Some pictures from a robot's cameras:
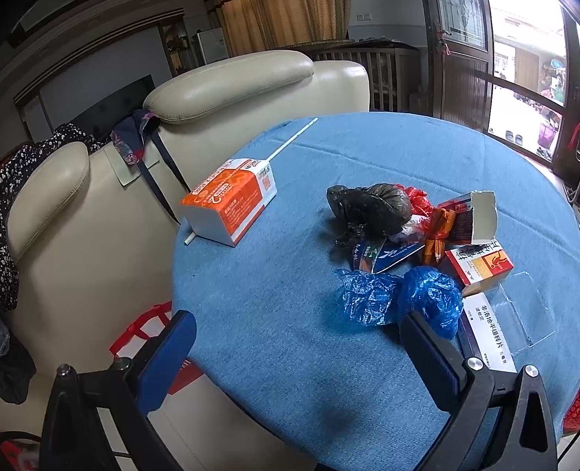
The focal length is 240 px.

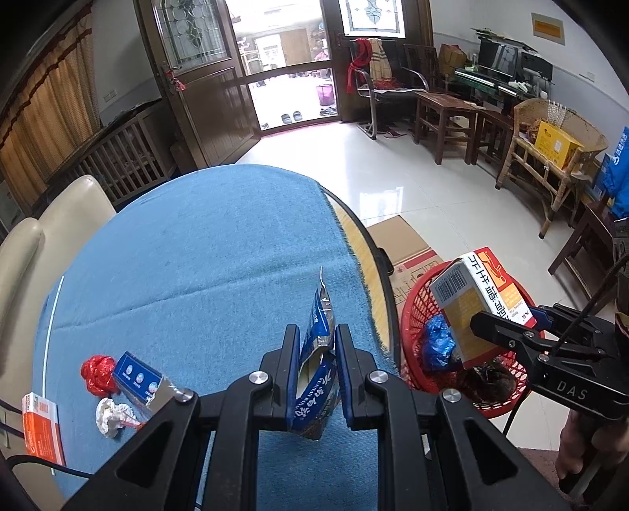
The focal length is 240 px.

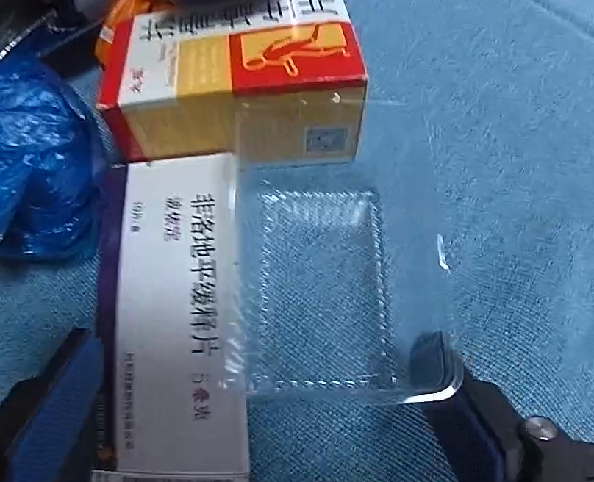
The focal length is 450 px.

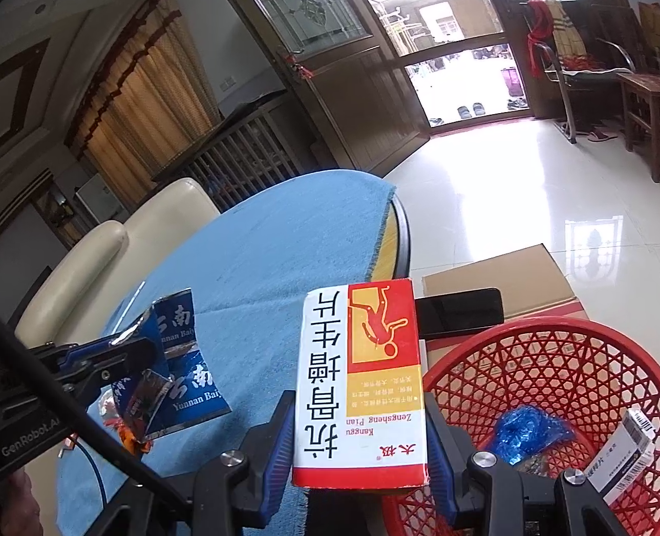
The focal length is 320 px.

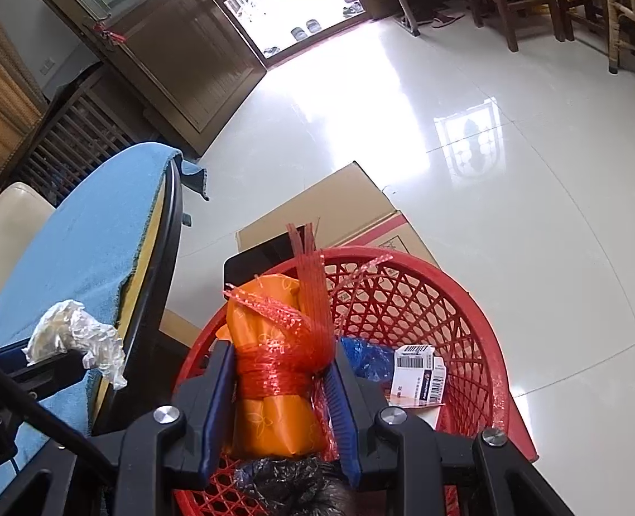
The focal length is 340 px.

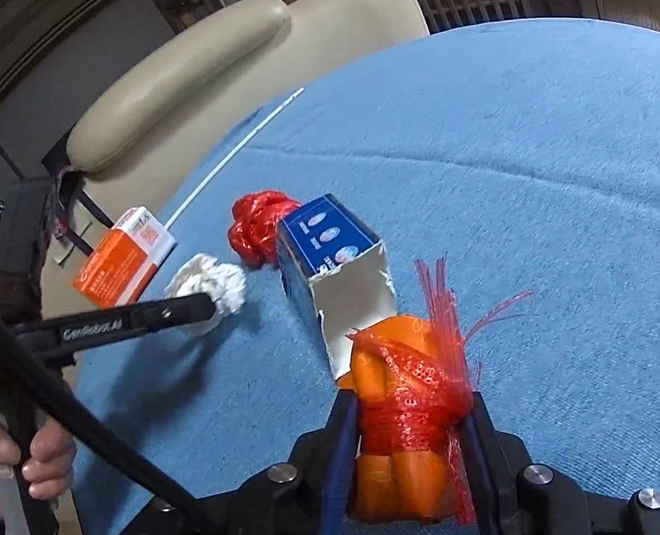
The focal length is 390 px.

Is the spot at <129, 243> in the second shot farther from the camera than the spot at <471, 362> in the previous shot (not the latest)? yep
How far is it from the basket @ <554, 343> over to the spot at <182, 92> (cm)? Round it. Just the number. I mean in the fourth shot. 341
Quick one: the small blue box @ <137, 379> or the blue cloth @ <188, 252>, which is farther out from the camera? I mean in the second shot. blue cloth
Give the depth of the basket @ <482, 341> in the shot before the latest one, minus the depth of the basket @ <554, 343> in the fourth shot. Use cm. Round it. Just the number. -5
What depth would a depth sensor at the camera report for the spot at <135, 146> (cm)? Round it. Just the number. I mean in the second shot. 136
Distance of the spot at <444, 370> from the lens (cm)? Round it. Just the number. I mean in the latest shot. 10
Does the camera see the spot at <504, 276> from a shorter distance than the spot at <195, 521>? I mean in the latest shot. nope
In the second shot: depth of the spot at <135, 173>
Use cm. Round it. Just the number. 153
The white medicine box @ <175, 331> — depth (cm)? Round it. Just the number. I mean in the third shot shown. 12
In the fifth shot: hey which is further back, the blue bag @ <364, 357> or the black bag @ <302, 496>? blue bag
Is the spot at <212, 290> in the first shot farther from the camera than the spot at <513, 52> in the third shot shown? yep
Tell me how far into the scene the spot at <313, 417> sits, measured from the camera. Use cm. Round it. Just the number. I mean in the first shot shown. 16
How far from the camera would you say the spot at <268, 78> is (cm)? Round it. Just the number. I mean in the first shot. 54
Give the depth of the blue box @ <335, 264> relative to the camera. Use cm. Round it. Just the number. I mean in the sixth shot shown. 17
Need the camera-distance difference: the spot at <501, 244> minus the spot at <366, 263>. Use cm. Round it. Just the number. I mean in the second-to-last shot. 54
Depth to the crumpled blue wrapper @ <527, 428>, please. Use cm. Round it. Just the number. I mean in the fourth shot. 22
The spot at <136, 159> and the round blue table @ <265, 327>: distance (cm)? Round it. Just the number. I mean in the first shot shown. 46
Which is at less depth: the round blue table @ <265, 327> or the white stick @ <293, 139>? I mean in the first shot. round blue table
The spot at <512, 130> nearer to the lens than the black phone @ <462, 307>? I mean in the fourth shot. nope
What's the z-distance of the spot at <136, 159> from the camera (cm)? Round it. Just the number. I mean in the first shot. 44
